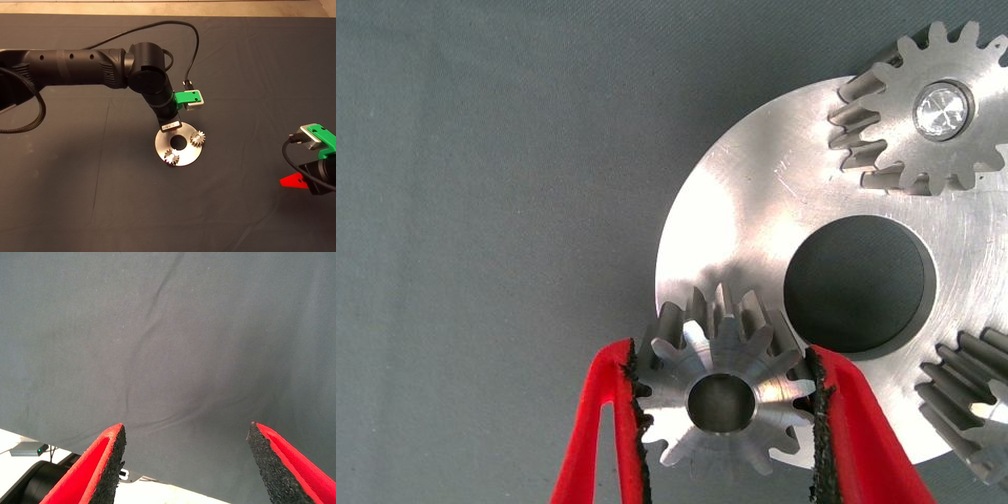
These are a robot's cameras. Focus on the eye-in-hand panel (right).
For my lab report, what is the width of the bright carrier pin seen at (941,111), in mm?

15 millimetres or so.

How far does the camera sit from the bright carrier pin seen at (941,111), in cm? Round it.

The camera is 10 centimetres from the bright carrier pin seen at (941,111).

